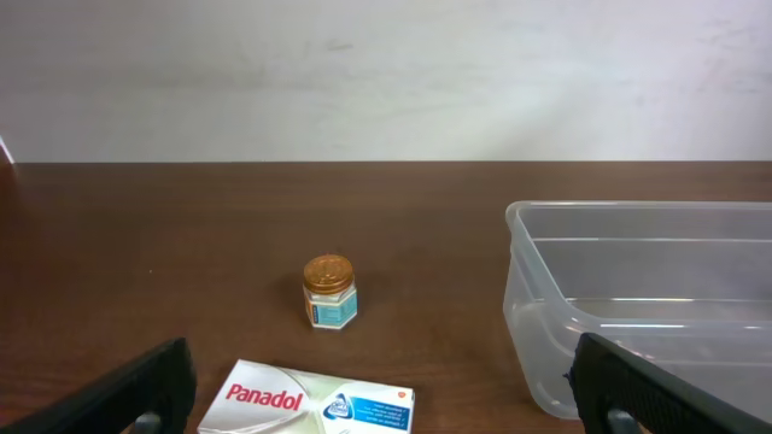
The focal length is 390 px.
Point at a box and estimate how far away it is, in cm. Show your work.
Pixel: (274, 399)
Edge pixels: (216, 397), (413, 397)
Span in the image = 413 − 216 = 197 px
Real span ≈ 12.2 cm
Distance from the camera = focal length × real span ÷ span in the image = 390 × 12.2 ÷ 197 = 24.2 cm
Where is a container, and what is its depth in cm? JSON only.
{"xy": [644, 273], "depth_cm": 35.4}
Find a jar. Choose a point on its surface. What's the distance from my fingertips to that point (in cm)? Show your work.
Where the fingertips would meet: at (383, 356), depth ≈ 9.5 cm
Jar: at (328, 271), depth ≈ 30.9 cm
Forward = object depth − fingertip depth = 30.9 − 9.5 = 21.4 cm
Right of the fingertips ≈ -4.5 cm
Down from the fingertips ≈ 0.9 cm
Distance = √(forward² + right² + down²) = √(21.4² + (-4.5)² + 0.9²) = 21.9 cm
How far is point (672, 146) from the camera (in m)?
0.632
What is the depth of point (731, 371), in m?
0.238
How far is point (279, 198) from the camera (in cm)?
52.1
